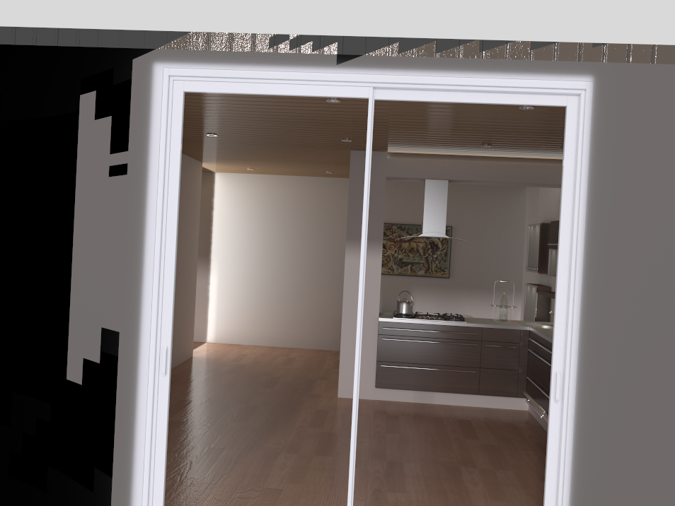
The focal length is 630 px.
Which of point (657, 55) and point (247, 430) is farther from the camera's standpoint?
point (247, 430)

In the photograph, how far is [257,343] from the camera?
9.90 meters

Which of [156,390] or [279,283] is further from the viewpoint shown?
[279,283]

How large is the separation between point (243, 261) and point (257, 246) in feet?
1.10

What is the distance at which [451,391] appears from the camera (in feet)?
22.0

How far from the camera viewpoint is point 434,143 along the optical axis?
20.0 feet

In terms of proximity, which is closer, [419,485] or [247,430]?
[419,485]

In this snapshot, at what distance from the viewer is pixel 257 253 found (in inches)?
389

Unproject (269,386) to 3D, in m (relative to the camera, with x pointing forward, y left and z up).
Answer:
(7.18, 0.78, -1.53)

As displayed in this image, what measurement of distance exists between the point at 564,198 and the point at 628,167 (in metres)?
0.35

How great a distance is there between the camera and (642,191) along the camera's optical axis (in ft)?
10.7

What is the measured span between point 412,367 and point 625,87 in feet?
13.4

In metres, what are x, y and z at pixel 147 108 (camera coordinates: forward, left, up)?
(3.45, 1.05, 0.80)

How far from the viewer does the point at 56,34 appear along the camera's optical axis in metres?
3.48

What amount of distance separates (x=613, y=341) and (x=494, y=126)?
237 centimetres

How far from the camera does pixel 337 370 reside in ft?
27.2

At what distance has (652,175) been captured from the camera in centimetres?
326

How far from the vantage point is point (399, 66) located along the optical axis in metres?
3.34

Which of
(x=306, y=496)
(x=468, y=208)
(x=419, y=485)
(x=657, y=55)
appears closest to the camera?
(x=657, y=55)

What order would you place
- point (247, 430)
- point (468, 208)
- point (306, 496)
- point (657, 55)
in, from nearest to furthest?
point (657, 55)
point (306, 496)
point (247, 430)
point (468, 208)

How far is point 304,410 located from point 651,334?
376 centimetres

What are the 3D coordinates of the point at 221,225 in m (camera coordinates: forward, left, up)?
(9.92, 1.83, 0.43)

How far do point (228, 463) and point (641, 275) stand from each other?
3.13 metres
